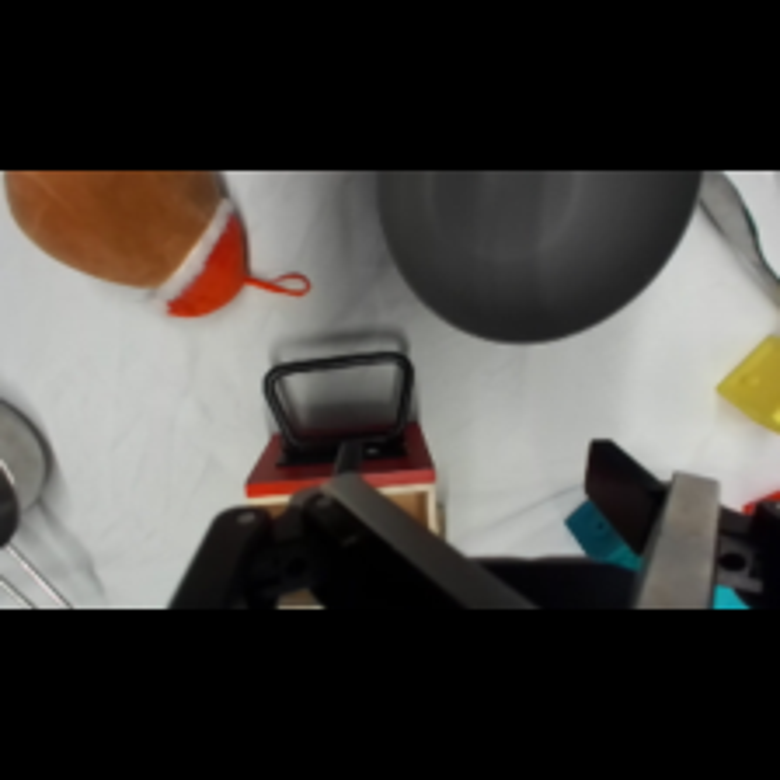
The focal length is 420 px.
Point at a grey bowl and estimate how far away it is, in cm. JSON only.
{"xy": [531, 245], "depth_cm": 29.4}
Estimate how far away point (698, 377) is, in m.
0.34
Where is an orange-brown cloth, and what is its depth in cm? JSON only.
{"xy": [130, 224], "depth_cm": 21.1}
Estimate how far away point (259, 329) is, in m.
0.31
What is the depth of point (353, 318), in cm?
31.0
